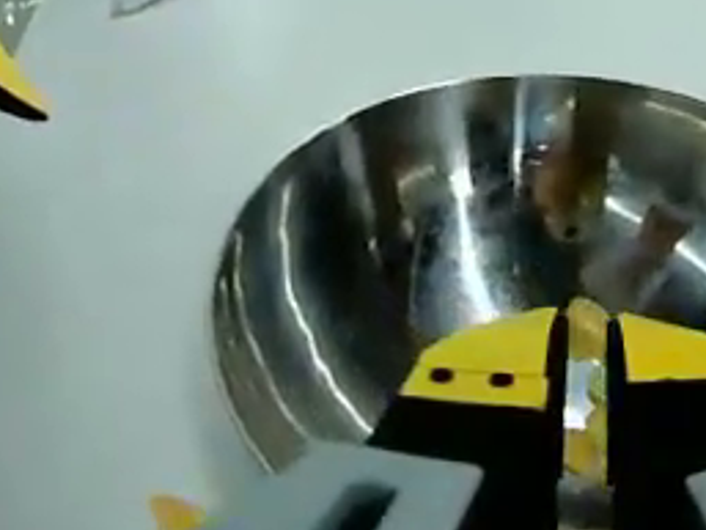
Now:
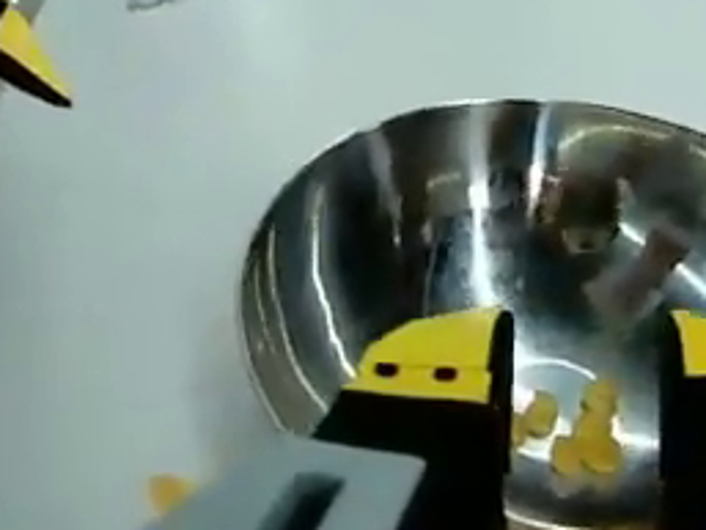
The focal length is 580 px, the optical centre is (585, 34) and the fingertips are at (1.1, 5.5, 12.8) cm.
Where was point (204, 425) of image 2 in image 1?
[202, 434]
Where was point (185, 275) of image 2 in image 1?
[172, 282]
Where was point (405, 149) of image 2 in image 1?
[377, 140]
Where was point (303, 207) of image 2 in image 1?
[269, 211]
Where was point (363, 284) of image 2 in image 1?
[338, 285]
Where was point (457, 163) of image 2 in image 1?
[435, 149]
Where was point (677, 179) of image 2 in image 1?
[670, 152]
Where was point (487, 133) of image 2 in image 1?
[465, 114]
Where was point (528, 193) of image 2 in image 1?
[513, 175]
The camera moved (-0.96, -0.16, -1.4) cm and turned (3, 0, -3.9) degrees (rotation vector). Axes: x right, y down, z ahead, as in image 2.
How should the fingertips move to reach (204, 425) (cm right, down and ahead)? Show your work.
Match in image 1: (202, 434)
Lens distortion: too large to triangulate
Depth ≈ 14.8 cm
Right of the camera ≈ -14.7 cm
Down from the camera ≈ 15.1 cm
From the fingertips = (right, down, depth) - fingertips = (-14.7, 15.1, 14.8) - (1.1, 5.5, 12.8) = (-15.8, 9.6, 2.0) cm
Between the fingers? no
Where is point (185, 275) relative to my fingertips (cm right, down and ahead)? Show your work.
Match in image 1: (172, 282)
Lens distortion: too large to triangulate
Depth ≈ 21.4 cm
Right of the camera ≈ -19.5 cm
Down from the camera ≈ 11.8 cm
From the fingertips = (right, down, depth) - fingertips = (-19.5, 11.8, 21.4) - (1.1, 5.5, 12.8) = (-20.6, 6.3, 8.6) cm
Between the fingers? no
